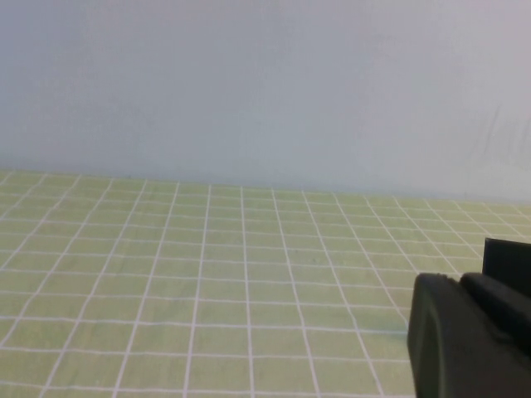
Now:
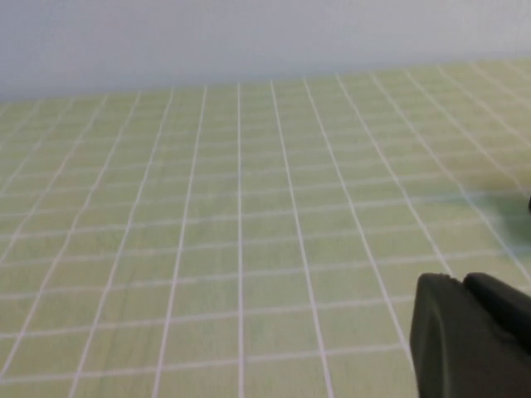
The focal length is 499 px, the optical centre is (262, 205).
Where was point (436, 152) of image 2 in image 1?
[388, 286]
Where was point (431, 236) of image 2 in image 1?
[377, 371]
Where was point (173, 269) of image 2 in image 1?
[118, 372]
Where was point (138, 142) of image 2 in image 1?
[103, 232]
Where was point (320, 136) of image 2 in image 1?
[281, 253]
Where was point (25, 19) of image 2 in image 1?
[16, 99]
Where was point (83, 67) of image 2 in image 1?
[62, 152]
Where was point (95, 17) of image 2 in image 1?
[85, 110]
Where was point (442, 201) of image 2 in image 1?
[389, 337]
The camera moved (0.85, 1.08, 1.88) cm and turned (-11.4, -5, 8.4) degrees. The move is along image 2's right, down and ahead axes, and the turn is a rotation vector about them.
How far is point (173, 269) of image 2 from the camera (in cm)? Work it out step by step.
Match in image 1: (118, 372)
Lens distortion: small
Without the rotation = (118, 372) rotated by (11.4, 5, -8.4) degrees = (187, 280)
Parallax in x = 187 - 173 = 14 px
Pixels from centre = 187 - 262 = -75 px
Depth = (focal length * move right - pixels from centre * move ahead) / parallax = (499 * 0.85 - (-75) * 1.88) / 14 = (424.15 - (-141)) / 14 = 565.15 / 14 = 40.4 cm
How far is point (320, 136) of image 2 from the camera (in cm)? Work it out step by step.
Match in image 1: (281, 253)
Lens distortion: small
Without the rotation = (281, 253) rotated by (11.4, 5, -8.4) degrees = (324, 147)
Parallax in y = 147 - 136 = 11 px
Pixels from centre = 147 - 205 = -58 px
Depth = (focal length * move down - pixels from centre * move ahead) / parallax = (499 * 1.08 - (-58) * 1.88) / 11 = (538.92 - (-109.04)) / 11 = 647.96 / 11 = 58.9 cm
